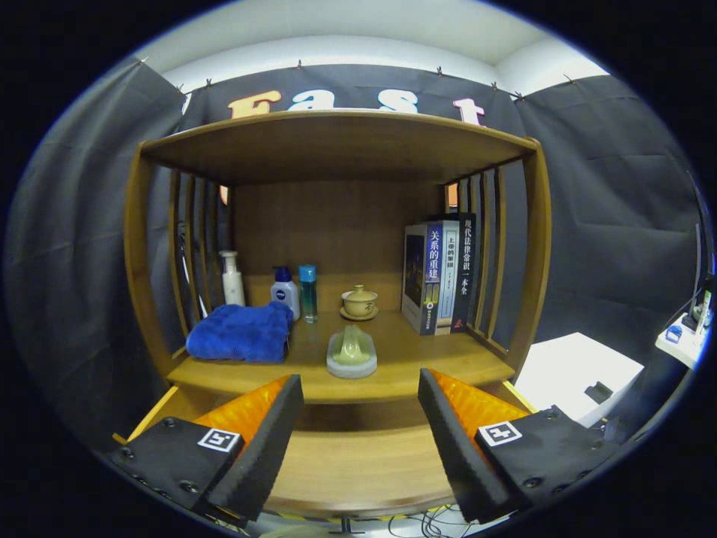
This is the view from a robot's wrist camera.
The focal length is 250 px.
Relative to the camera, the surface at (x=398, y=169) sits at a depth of 46 cm.
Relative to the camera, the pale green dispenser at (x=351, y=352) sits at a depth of 32 cm.
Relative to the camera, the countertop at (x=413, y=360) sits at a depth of 36 cm.
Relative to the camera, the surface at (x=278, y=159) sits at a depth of 37 cm.
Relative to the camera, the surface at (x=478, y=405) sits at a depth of 9 cm.
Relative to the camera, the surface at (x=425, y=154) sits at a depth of 36 cm.
